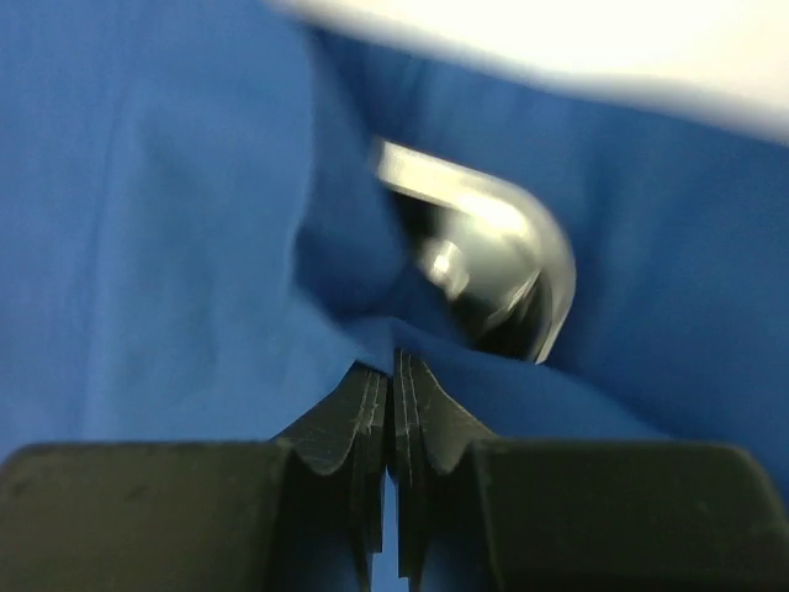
Can u tell how long the peeking steel tray is About 8.1 centimeters
What's the peeking steel tray's width? About 4.8 centimeters
Along the viewing direction, how far away is the peeking steel tray? About 17.3 centimeters
